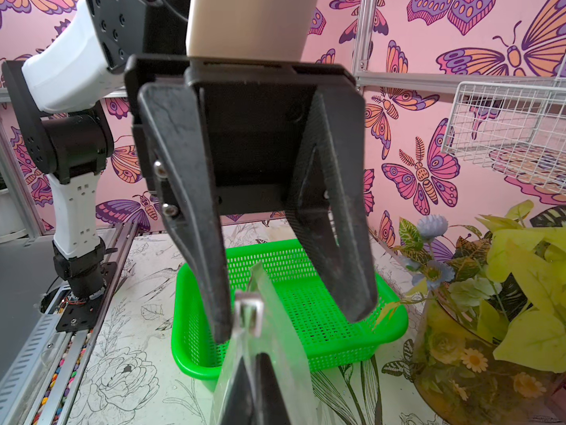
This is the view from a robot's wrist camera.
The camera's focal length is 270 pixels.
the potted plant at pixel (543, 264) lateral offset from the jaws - 270 mm right
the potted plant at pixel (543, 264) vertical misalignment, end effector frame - 60 mm down
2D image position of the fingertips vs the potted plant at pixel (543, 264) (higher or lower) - lower
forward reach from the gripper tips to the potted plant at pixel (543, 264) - 145 mm
